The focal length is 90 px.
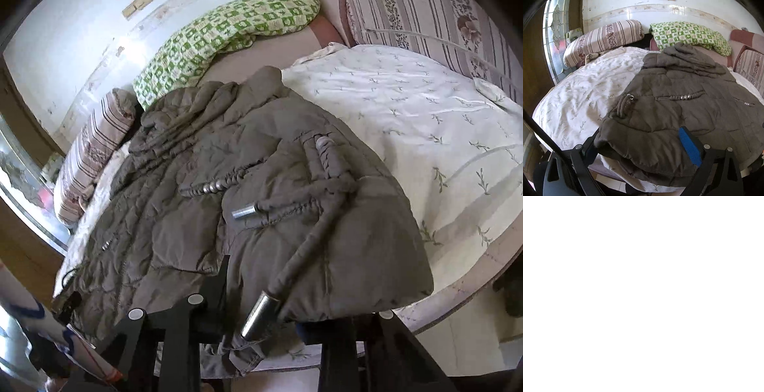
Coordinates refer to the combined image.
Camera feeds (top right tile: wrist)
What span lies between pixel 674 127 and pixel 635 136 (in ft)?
0.20

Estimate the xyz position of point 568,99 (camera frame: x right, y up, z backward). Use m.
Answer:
(-0.234, 0.004, -0.224)

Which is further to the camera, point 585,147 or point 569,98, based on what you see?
point 569,98

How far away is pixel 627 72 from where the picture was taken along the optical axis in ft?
1.21

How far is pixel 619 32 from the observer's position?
562 millimetres

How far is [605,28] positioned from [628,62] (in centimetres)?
50.8

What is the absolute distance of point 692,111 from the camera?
15.8cm

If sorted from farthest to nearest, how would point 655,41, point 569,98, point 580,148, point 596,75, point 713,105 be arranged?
point 655,41
point 596,75
point 569,98
point 713,105
point 580,148

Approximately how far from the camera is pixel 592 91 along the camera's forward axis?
247 millimetres

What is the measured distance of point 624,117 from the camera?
12.9 centimetres

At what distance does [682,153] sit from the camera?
0.09 meters

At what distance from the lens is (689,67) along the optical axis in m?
0.32

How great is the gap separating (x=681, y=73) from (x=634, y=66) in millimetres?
247

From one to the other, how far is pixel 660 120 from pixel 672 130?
0.02 m

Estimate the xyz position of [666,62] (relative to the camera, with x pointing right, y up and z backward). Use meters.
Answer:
(0.089, 0.144, -0.327)

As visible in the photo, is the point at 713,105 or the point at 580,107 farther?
the point at 580,107

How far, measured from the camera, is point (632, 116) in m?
0.14
